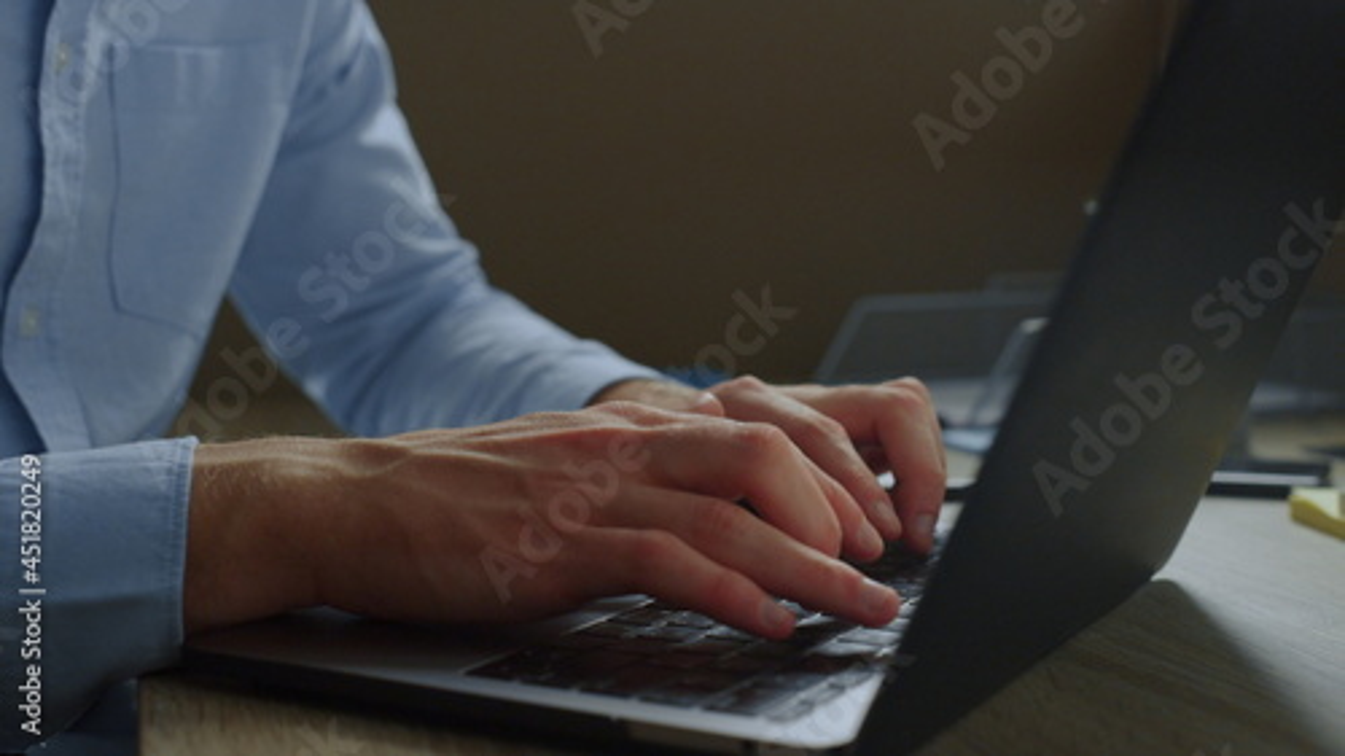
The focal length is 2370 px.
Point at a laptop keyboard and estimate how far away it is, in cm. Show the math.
Pixel: (722, 655)
Endpoints: (469, 671), (905, 628)
Apparent size = √((905 − 469)² + (671 − 628)²) = 438 px
Actual size ≈ 12.0 cm
Depth = focal length × actual size / apparent size = 2370 × 12.0 / 438 = 64.9 cm
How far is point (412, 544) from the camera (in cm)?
69.1
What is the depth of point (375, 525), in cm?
70.0
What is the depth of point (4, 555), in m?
0.718
